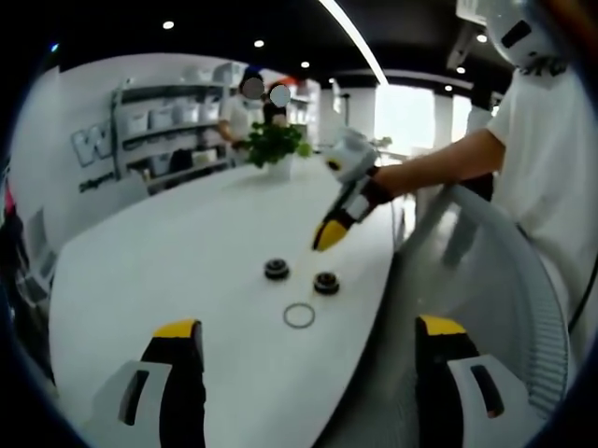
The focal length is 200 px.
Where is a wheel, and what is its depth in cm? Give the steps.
Location: (276, 269)
Edges: (264, 269), (289, 269)
Size in the image = 289 - 264 = 25 px
Physical size ≈ 4.1 cm
Depth = focal length · physical size / size in the image = 200 · 4.1 / 25 = 32.8 cm
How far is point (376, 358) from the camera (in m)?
0.199
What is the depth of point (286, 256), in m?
0.391
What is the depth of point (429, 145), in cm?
397.1
